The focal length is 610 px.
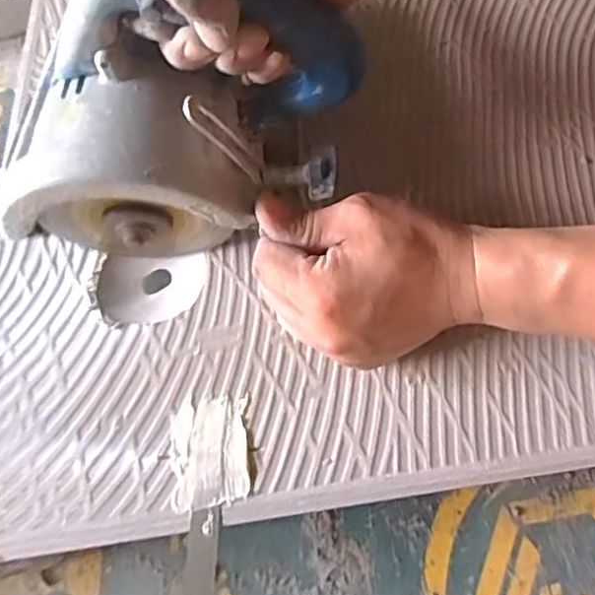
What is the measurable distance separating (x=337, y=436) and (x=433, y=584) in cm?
10.8

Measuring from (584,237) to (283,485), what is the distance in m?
0.20

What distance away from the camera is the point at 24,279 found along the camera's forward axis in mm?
405

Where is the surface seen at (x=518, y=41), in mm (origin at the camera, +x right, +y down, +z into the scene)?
(158, -182, 390)

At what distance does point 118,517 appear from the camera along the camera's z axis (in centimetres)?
36.6

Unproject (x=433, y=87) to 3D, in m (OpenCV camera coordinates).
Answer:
(0.094, -0.144, 0.391)

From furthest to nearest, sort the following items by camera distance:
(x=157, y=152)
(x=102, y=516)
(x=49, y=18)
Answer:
(x=49, y=18) > (x=102, y=516) > (x=157, y=152)

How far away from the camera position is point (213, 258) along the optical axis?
1.283 feet

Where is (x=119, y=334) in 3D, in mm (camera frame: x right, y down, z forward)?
(-96, 15, 388)

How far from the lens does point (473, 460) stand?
1.116ft

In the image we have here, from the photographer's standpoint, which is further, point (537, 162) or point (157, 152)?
point (537, 162)

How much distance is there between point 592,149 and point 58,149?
12.20 inches

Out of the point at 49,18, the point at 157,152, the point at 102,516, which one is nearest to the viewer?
the point at 157,152

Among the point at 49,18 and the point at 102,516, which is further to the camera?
the point at 49,18

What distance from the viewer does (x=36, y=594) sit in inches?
16.57

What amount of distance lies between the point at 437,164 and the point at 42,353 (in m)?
0.26

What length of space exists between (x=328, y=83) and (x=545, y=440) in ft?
0.73

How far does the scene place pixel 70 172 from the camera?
29.5 centimetres

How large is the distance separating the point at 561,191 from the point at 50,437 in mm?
322

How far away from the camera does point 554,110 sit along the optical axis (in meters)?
0.38

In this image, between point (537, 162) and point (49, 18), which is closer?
point (537, 162)

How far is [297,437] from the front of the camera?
1.180ft

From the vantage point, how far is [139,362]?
38.3 cm
